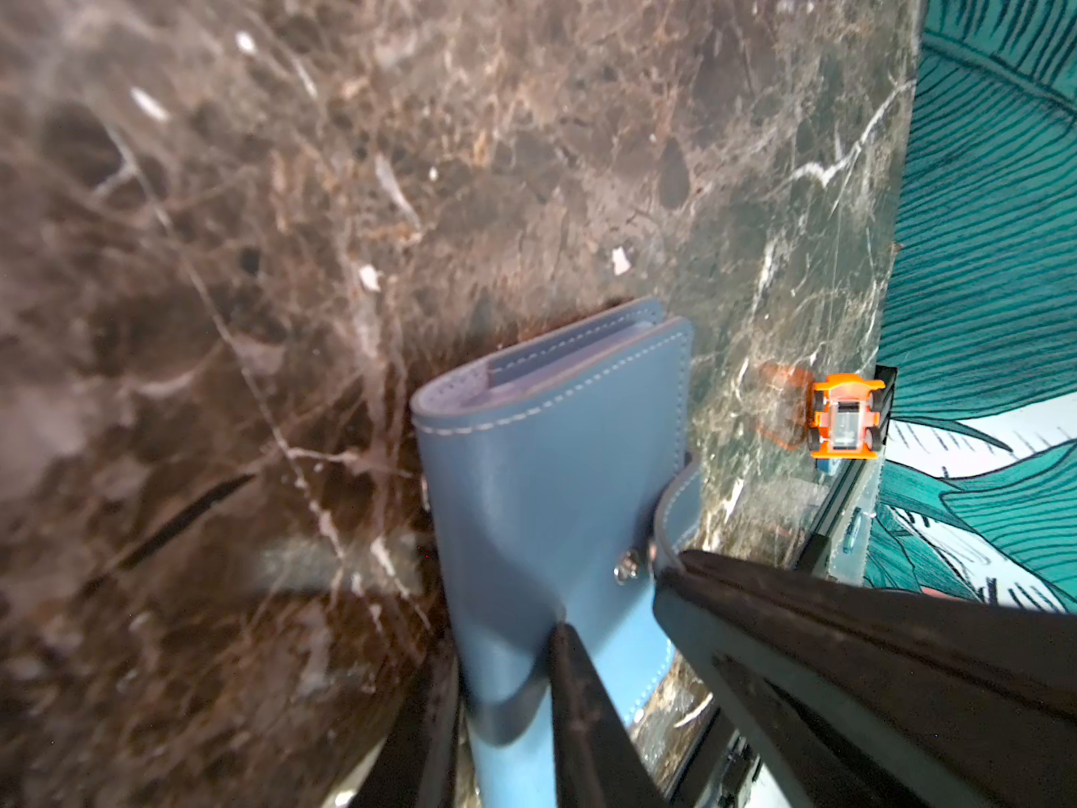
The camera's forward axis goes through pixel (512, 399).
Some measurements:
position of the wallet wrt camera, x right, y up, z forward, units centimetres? (1.1, -1.4, 8.2)
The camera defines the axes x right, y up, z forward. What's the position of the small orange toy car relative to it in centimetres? (18.4, -2.2, 24.2)
